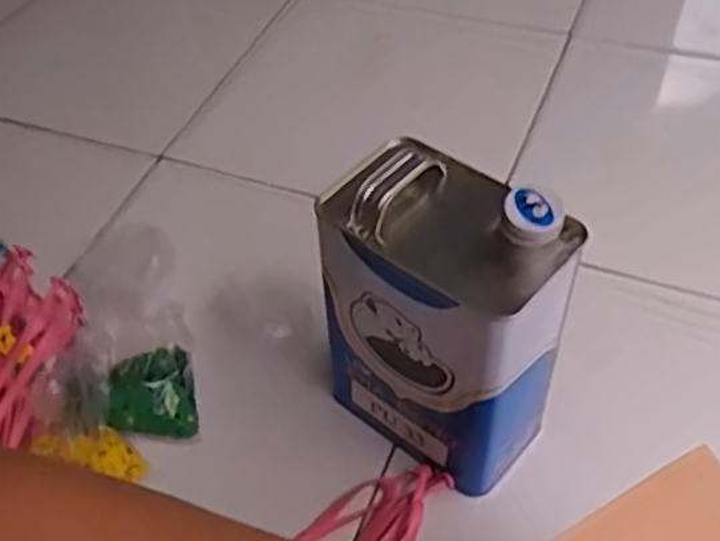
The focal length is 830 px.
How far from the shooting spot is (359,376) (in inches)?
26.83

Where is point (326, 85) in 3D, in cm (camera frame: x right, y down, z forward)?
(-4.5, -23.9, 108.0)

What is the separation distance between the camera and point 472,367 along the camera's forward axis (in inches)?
22.14

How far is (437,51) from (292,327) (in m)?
0.49

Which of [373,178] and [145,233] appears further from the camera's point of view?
[145,233]

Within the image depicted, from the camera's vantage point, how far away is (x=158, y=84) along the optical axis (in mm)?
1253

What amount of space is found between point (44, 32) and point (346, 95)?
0.44 metres

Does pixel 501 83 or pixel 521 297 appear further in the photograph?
pixel 501 83

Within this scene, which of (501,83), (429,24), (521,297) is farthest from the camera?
(501,83)

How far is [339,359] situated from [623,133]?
638mm

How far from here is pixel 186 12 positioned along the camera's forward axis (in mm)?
1211

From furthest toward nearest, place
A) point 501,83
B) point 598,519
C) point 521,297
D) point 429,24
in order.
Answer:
point 501,83, point 429,24, point 521,297, point 598,519

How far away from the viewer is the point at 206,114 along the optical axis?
1.07m

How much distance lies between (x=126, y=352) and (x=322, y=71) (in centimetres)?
49.4

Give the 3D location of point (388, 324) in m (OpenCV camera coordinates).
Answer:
(0.020, 0.039, 0.600)

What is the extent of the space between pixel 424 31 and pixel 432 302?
0.60 metres

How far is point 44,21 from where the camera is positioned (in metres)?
1.14

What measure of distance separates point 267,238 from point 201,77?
1.390ft

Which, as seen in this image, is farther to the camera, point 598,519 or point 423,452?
point 423,452

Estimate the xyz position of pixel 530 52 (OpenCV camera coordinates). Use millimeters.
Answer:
(228, -293, 1143)

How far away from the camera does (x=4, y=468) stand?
0.27 meters

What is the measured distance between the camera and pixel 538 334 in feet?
1.84

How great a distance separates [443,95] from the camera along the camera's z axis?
1.15m
